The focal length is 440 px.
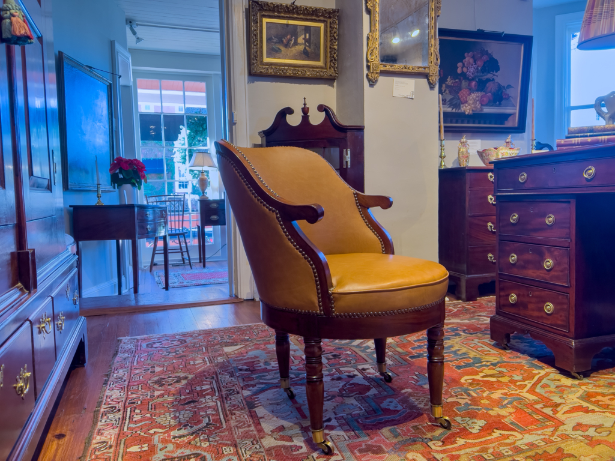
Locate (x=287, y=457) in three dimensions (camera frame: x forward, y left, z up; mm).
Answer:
(1386, 63, -713)

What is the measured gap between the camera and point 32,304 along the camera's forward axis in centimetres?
132

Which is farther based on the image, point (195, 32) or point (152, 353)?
point (195, 32)

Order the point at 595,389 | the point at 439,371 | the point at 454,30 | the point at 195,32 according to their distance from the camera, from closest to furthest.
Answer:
the point at 439,371 → the point at 595,389 → the point at 454,30 → the point at 195,32

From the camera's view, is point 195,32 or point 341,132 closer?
point 341,132

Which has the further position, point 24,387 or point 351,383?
point 351,383

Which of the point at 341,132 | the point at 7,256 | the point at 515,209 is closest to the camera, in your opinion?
the point at 7,256

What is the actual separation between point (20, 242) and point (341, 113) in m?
2.83

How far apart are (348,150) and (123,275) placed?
292cm

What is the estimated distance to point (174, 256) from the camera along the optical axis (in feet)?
21.9

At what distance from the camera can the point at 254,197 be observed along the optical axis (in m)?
1.54

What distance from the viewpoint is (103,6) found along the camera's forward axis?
4.54m

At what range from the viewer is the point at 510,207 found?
7.61ft

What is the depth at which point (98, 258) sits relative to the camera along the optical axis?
169 inches

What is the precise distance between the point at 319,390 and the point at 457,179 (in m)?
2.54

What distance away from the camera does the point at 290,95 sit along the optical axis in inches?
141

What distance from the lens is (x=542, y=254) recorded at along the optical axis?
214 centimetres

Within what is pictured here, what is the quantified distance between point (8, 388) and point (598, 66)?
5860mm

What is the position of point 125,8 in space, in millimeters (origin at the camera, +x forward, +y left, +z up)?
(5035, 2083, 2543)

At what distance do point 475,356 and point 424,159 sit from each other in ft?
5.77

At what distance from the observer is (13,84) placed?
128 cm

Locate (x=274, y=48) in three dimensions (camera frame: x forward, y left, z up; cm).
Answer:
(346, 26, 143)

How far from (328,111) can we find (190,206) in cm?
402
